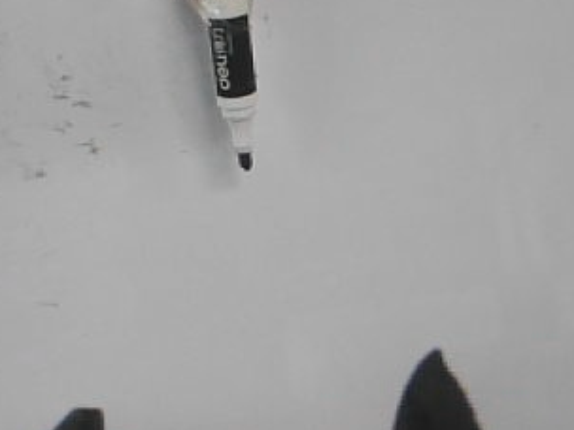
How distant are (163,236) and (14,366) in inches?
3.34

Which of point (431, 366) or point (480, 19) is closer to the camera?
point (431, 366)

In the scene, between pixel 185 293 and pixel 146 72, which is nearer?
pixel 146 72

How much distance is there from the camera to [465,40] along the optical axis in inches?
13.63

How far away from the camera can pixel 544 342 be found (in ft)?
1.34

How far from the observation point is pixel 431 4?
0.34 meters

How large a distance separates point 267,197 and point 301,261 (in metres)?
0.03

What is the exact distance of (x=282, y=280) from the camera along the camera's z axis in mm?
377

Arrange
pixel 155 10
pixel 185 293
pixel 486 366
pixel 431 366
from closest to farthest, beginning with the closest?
pixel 431 366 → pixel 155 10 → pixel 185 293 → pixel 486 366

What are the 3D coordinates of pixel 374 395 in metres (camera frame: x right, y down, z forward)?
(0.039, 0.081, 0.411)

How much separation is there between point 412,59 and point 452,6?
0.02 meters

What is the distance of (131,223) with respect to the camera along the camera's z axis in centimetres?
35.9

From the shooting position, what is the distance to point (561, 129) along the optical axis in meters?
0.37

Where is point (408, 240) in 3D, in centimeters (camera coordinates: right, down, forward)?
(4.9, 1.0, 37.8)

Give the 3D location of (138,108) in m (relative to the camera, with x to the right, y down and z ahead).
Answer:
(-0.055, -0.039, 0.341)

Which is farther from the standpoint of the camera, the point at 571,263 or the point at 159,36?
the point at 571,263

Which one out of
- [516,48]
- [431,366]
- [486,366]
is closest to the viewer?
[431,366]

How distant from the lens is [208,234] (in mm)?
365

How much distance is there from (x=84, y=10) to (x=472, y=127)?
0.496 ft

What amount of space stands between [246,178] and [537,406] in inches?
7.04

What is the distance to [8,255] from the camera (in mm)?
358

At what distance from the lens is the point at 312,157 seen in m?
0.36

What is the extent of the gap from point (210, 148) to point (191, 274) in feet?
0.18
